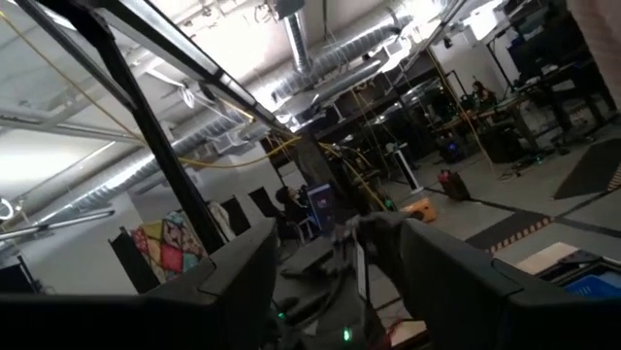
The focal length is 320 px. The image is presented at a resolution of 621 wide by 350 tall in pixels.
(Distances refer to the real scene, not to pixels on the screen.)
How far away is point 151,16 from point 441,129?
4917mm

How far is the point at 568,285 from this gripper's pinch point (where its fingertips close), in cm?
80.0

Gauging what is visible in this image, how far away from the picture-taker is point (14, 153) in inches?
130.35

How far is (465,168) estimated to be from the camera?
208.68 inches

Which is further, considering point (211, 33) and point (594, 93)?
point (594, 93)

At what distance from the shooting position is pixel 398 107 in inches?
218.43

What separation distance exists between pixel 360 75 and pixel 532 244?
12.474ft

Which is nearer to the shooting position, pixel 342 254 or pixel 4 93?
pixel 342 254

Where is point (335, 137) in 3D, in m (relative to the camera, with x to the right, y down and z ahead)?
(0.409, -0.711, 5.783)

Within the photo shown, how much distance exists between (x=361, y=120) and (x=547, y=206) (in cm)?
338.5

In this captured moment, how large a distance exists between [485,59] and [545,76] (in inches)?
58.31

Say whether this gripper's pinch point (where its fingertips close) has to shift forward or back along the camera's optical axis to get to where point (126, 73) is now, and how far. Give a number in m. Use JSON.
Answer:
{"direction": "forward", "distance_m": 0.602}

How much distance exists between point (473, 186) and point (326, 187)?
145.11 inches

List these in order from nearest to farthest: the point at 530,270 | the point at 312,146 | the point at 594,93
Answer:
the point at 530,270 → the point at 312,146 → the point at 594,93

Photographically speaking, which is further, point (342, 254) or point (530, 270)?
point (530, 270)

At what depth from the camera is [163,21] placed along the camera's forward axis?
5.294 ft

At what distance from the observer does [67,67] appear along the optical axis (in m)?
2.643

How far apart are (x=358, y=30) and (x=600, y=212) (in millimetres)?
3502

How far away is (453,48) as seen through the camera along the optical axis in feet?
17.141

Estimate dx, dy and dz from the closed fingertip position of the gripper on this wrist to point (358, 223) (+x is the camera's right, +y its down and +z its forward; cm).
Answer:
(6.1, 5.4, 38.5)

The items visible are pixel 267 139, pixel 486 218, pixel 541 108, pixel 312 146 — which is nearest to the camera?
pixel 312 146

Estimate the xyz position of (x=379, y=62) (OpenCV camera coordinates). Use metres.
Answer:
(1.127, -1.911, 5.293)

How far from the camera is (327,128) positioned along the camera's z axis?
227.43 inches

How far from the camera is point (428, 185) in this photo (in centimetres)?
536.7

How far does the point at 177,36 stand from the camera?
5.834 feet

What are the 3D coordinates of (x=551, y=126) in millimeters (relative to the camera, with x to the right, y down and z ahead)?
(3127, -649, 4089)

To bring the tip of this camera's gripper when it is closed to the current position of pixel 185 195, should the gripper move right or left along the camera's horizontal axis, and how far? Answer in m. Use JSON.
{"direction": "left", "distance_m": 0.296}
